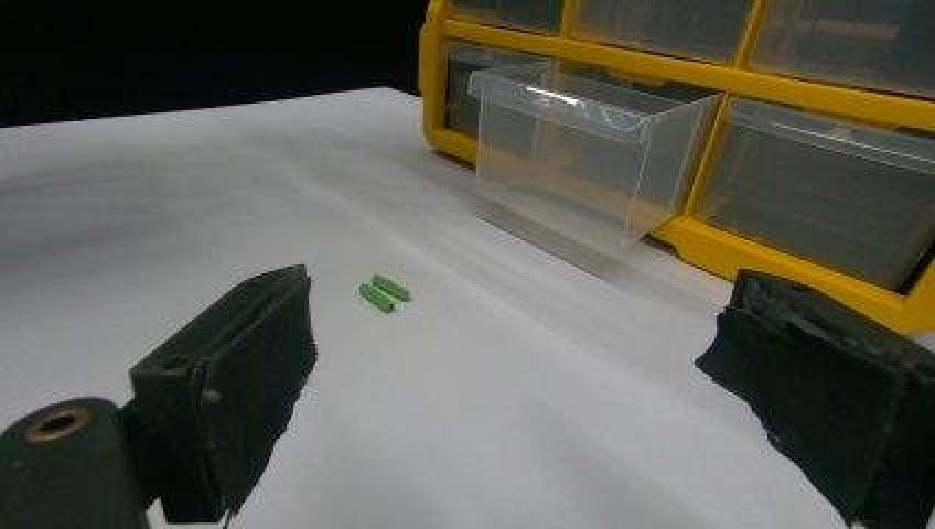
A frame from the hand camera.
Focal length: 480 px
Operator: Would the drawer located at x=574, y=142 be too wide to fit between fingers spread 0.28 m apart? Return a boolean.
Robot: false
Operator: Someone wants to drag the drawer located at x=574, y=142 to the organizer located at x=772, y=76. Do they drag it right or left in the picture?
Robot: right
